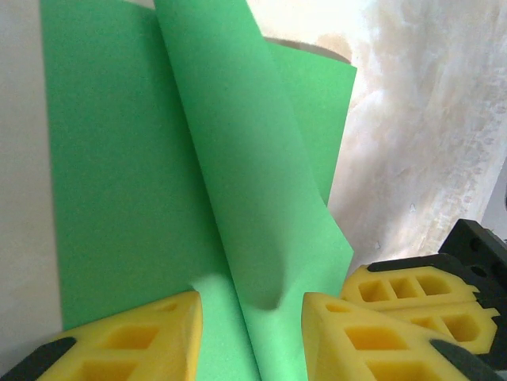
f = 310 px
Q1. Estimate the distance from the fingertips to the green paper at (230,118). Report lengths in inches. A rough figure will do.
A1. 2

